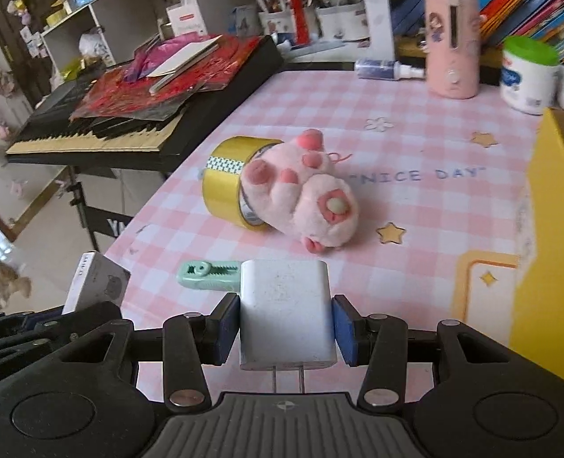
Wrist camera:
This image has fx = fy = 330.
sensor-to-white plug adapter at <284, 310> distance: 12.4 cm
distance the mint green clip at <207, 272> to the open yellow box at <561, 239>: 27.4 cm
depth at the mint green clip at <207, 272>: 28.9 cm
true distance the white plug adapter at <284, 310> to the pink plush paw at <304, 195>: 15.3 cm
